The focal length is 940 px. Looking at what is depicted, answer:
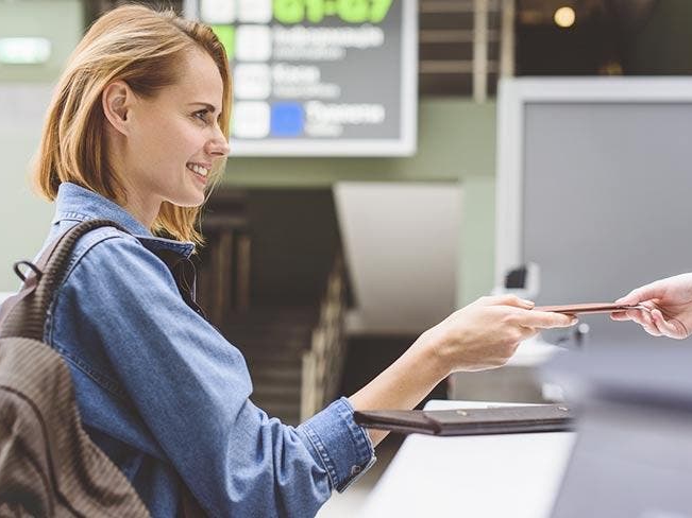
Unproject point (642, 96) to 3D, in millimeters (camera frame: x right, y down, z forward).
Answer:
(1194, -657, 3770)

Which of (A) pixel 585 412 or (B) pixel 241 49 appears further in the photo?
(B) pixel 241 49

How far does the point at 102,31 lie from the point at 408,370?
555mm

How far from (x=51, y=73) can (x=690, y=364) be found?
17.7 feet

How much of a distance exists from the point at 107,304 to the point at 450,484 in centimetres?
43

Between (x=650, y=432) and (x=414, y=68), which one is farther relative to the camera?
(x=414, y=68)

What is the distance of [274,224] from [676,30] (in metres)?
5.42

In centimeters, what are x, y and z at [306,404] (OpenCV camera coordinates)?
(-31, 114, 737)

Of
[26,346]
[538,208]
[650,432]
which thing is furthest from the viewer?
[538,208]

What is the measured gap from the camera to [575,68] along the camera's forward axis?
326 inches

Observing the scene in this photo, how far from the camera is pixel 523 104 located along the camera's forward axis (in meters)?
3.74

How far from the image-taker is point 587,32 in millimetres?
8100

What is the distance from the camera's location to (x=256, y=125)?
4942 mm

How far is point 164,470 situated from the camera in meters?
1.00

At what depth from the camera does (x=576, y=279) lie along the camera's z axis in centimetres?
378

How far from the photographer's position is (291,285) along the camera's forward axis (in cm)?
1067

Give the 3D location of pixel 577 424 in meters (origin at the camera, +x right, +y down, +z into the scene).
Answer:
(0.19, 0.13, 0.76)

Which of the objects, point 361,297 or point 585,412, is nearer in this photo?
point 585,412

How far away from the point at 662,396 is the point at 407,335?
10.0 m

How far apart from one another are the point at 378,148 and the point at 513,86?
4.39ft

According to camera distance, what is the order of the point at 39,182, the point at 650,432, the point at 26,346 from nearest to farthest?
the point at 650,432 → the point at 26,346 → the point at 39,182

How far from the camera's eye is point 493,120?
17.9 feet

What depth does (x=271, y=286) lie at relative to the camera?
1073cm
